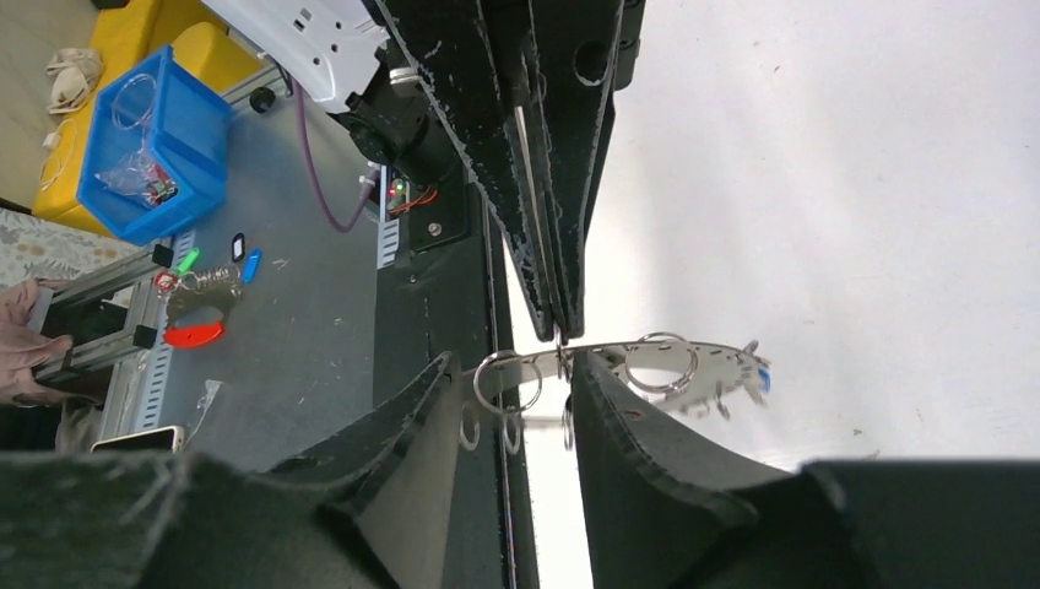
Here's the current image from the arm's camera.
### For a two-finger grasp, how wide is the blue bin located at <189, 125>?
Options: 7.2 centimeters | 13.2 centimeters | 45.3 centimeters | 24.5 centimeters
24.5 centimeters

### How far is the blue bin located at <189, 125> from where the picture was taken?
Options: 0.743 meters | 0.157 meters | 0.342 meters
0.743 meters

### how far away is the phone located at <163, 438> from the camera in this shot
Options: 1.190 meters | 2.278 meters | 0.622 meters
0.622 meters

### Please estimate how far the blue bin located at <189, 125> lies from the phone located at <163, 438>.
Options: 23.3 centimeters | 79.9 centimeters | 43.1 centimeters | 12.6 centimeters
43.1 centimeters

